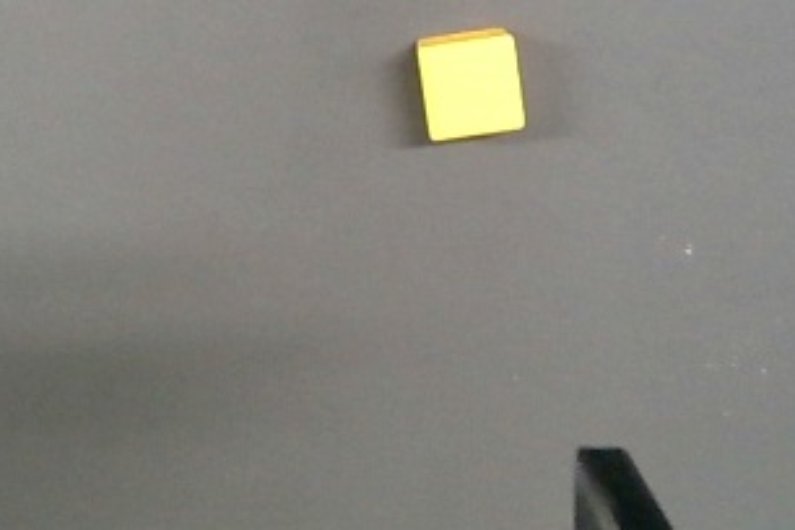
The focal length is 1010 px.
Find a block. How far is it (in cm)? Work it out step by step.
Position in the image: (466, 71)
Edges: (463, 32), (478, 135)
Span in the image = sqrt((478 - 463)^2 + (135 - 32)^2) = 104 px
Actual span: about 5.4 cm
Depth = focal length * actual span / span in the image = 1010 * 5.4 / 104 = 52.4 cm
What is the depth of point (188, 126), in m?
0.588
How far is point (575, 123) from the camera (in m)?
0.574
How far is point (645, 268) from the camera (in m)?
0.586
